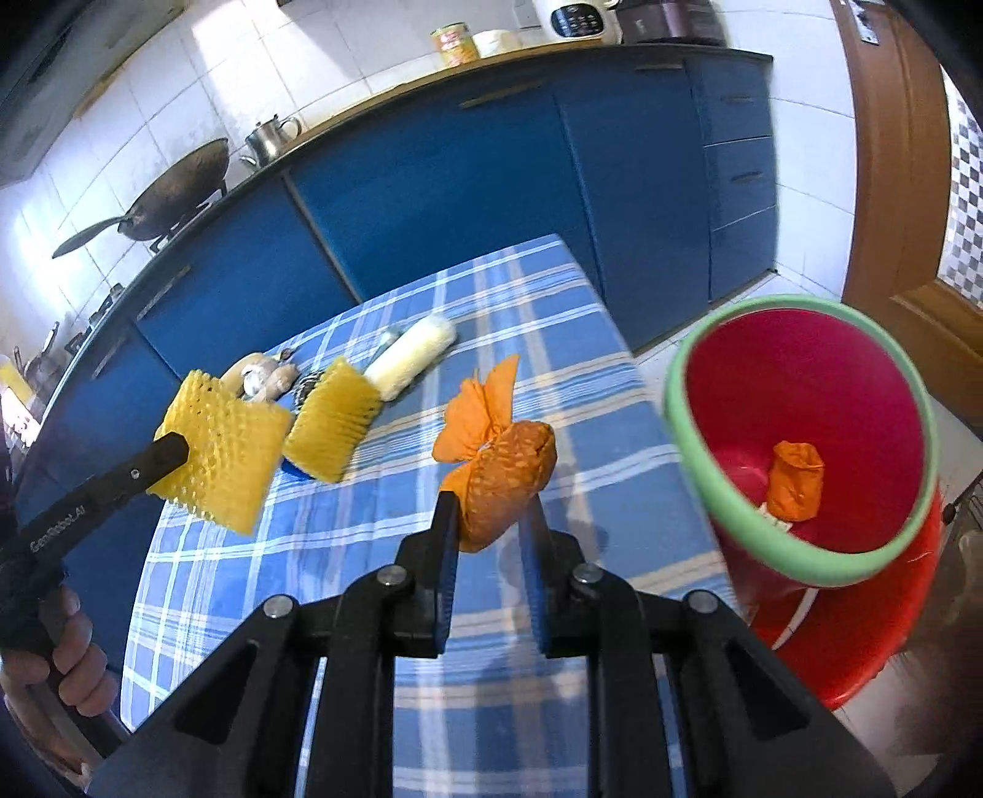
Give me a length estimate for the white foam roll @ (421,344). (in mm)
Approximately 83 millimetres.
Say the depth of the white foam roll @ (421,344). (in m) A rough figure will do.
Approximately 0.31 metres.
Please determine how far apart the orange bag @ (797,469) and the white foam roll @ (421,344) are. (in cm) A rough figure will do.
Approximately 41 centimetres.
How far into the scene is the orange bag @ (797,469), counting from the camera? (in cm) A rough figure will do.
Approximately 30 centimetres.
